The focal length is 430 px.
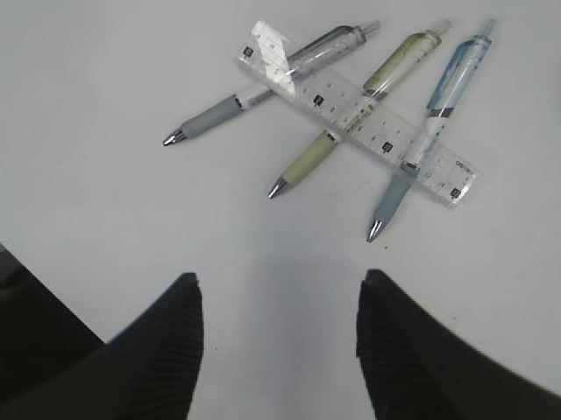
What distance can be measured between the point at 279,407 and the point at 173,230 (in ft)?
0.483

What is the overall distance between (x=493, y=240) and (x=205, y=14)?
0.231 m

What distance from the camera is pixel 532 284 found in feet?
0.926

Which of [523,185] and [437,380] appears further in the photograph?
[523,185]

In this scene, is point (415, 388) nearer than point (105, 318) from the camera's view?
Yes

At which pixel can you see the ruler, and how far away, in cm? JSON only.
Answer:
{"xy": [383, 138], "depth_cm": 26.4}

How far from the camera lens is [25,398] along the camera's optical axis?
2.55 inches

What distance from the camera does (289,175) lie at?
271 mm

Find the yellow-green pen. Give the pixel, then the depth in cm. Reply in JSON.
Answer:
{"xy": [308, 156], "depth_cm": 26.8}

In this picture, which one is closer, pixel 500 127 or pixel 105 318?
pixel 500 127

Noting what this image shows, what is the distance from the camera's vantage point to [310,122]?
0.273m

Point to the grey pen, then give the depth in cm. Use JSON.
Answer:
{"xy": [230, 109], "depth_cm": 26.6}

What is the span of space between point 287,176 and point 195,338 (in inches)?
6.73

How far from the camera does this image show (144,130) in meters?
0.280

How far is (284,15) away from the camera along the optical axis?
0.263 metres

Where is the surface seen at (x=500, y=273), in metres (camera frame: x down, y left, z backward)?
(0.052, -0.142, -0.282)

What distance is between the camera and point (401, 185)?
10.52 inches

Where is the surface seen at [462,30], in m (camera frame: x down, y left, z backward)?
(-0.098, -0.107, -0.259)

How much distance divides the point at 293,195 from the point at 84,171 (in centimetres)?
13.9

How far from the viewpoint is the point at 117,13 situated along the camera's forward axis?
0.269 meters

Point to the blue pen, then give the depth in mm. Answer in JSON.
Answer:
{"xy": [396, 188], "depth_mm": 268}
